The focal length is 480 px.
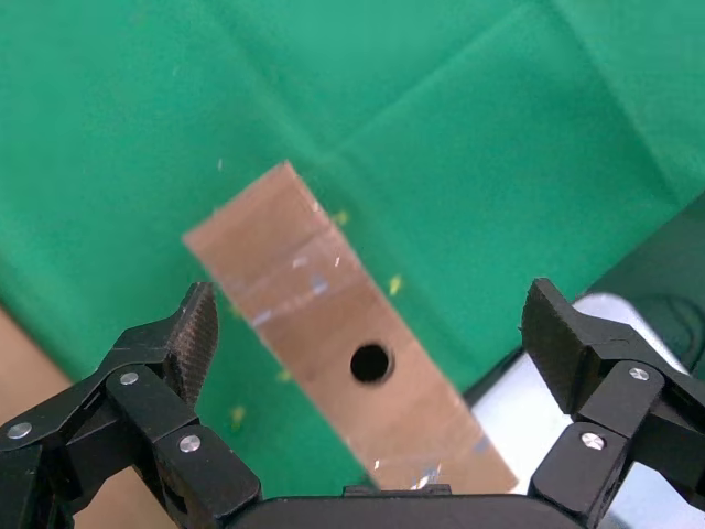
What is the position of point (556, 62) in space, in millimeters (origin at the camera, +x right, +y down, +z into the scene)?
(194, -192, 462)

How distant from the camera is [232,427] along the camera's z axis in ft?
1.468

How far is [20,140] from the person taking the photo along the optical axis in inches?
14.88

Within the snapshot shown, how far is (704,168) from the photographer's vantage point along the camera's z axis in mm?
510

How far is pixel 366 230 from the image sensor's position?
44.5cm

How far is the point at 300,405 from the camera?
458 millimetres

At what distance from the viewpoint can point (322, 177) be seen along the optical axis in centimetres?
43.1

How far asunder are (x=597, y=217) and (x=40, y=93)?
520 mm

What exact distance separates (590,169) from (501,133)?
0.337ft

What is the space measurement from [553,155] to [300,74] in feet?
0.837

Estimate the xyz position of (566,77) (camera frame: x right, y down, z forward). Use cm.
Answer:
(20.5, -17.9, 46.6)

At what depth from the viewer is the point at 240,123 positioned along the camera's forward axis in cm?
41.1

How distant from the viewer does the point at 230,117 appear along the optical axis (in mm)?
409

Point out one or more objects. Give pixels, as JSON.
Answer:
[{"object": "box", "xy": [311, 285]}]

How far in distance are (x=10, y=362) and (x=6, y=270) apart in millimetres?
78
